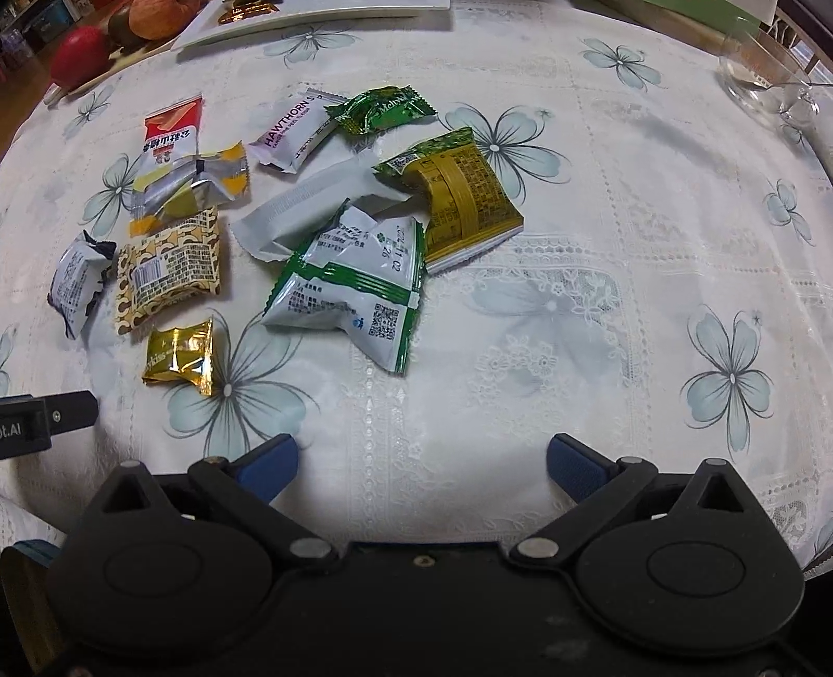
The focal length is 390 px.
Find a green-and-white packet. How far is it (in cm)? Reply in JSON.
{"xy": [354, 278], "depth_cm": 14.2}
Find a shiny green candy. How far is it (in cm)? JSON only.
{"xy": [380, 109], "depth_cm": 18.4}
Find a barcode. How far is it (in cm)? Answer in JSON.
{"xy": [154, 268], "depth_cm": 15.3}
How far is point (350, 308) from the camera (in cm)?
14.2
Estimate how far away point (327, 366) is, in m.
0.162
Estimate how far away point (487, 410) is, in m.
0.158
